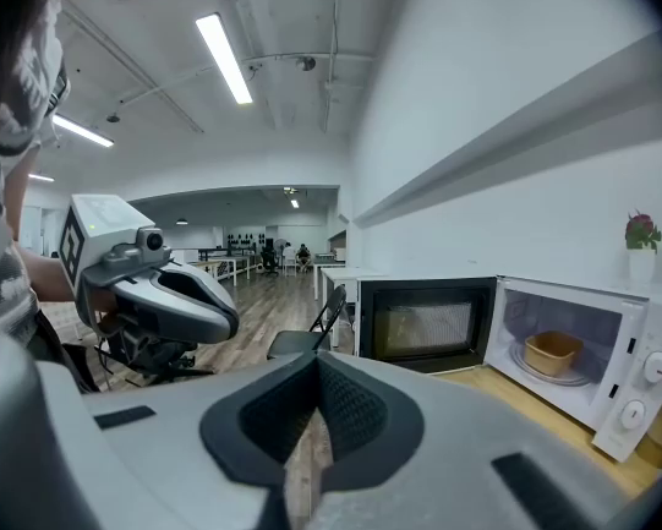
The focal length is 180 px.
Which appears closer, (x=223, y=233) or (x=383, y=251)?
(x=383, y=251)

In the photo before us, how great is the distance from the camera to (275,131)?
2.940 meters

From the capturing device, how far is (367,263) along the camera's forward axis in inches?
109.62

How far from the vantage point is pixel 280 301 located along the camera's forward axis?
354.5cm

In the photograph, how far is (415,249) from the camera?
1428 millimetres

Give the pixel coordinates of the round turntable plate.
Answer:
(575,378)

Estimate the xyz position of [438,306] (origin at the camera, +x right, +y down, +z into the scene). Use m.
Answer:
(0.255, 0.098, 0.403)

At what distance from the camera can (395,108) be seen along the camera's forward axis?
1203mm

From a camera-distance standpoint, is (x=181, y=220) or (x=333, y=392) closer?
(x=333, y=392)

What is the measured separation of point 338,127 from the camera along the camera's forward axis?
9.542 ft

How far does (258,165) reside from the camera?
2.988 meters

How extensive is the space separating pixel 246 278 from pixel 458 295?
5157 mm

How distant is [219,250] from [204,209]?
1.213 m

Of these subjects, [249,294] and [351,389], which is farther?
[249,294]

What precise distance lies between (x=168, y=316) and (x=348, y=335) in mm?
2260

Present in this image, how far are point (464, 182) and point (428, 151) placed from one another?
0.269m

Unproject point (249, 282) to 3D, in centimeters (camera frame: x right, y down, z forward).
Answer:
(-227.7, 48.6, 483.8)

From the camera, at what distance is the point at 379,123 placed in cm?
158.8
